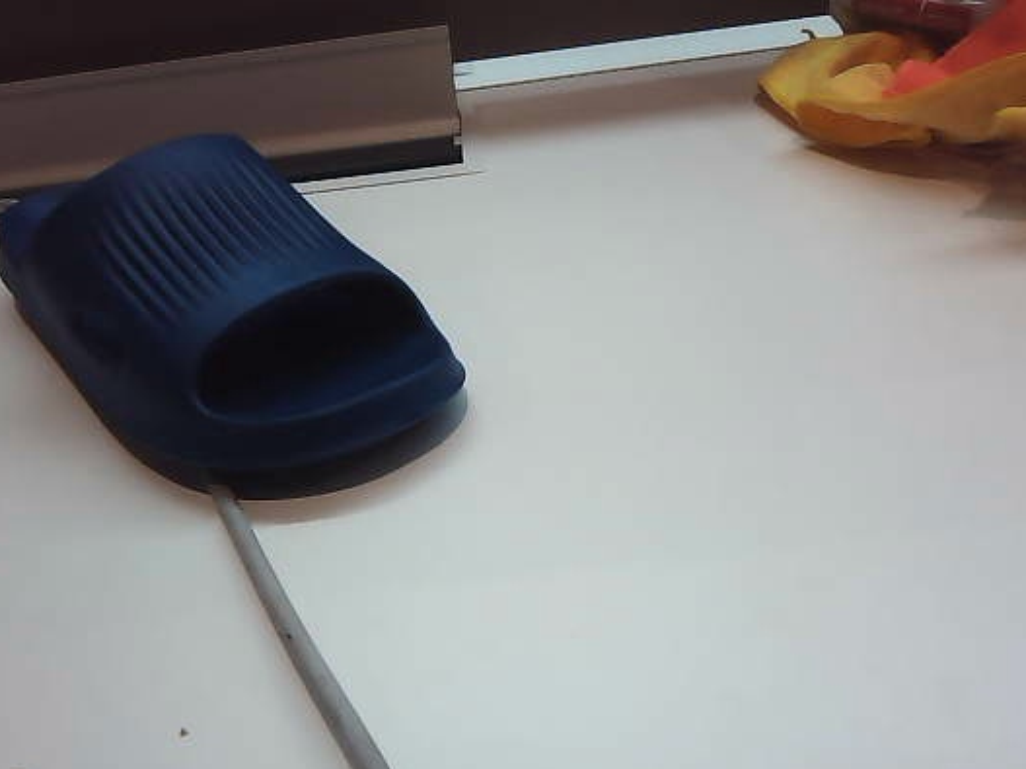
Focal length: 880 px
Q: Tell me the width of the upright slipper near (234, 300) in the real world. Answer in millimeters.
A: Roughly 154 mm
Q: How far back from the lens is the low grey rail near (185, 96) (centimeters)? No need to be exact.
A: Roughly 58 cm
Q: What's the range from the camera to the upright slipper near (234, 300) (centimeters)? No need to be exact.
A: Roughly 31 cm
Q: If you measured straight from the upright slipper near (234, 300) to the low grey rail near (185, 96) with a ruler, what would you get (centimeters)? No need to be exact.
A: Roughly 35 cm
